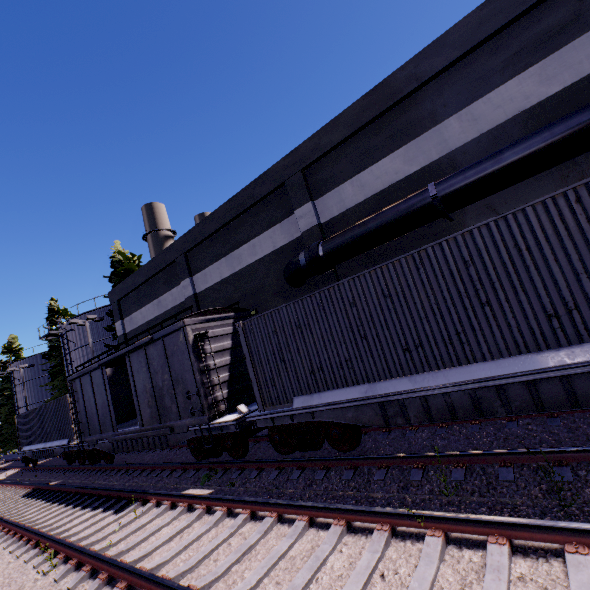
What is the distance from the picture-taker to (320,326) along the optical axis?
7879 millimetres

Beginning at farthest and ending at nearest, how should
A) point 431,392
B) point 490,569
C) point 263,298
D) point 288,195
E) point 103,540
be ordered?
point 263,298
point 288,195
point 103,540
point 431,392
point 490,569

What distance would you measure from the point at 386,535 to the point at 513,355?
11.7 feet

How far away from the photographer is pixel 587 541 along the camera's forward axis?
339 centimetres

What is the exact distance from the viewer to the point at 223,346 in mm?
11423

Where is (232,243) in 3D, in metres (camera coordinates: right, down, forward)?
(-3.19, -2.67, 16.48)

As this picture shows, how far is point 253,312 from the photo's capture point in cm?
1563

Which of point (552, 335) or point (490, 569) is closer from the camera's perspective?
point (490, 569)

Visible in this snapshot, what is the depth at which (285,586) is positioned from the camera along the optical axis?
437 centimetres

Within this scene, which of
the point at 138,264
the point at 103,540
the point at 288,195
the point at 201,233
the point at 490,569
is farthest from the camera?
the point at 138,264

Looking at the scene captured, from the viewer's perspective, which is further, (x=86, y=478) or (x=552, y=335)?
(x=86, y=478)

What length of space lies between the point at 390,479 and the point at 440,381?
223cm

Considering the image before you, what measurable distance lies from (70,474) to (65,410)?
3407 millimetres

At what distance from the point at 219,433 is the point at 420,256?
794 cm

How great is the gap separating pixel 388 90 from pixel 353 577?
13.0 metres

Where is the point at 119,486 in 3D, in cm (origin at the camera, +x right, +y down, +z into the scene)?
(-658, 718, 1227)

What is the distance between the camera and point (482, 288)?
5706 millimetres

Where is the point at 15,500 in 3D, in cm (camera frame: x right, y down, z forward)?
(-1267, 931, 1492)

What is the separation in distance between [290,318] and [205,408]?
4.33 m

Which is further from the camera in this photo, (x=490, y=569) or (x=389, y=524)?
(x=389, y=524)

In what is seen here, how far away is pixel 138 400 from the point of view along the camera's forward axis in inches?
501

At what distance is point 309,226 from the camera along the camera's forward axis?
13.3 meters

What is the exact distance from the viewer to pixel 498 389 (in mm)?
5536
